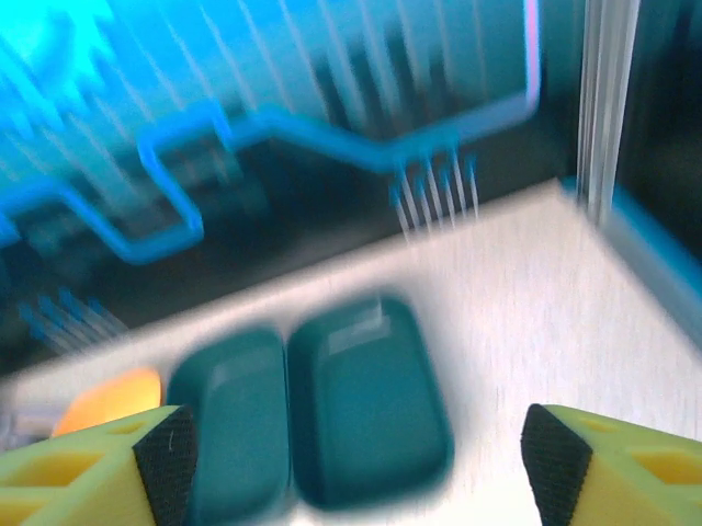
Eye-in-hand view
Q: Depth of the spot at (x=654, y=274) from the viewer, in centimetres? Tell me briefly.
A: I'd estimate 49.6 cm.
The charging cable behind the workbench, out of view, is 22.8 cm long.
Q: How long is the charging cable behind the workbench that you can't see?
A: The charging cable is 22.8 cm long.
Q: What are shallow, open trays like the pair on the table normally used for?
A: Holding or sorting small items
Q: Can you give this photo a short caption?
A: Blurry view of containers on a table
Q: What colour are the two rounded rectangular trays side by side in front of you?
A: Dark teal
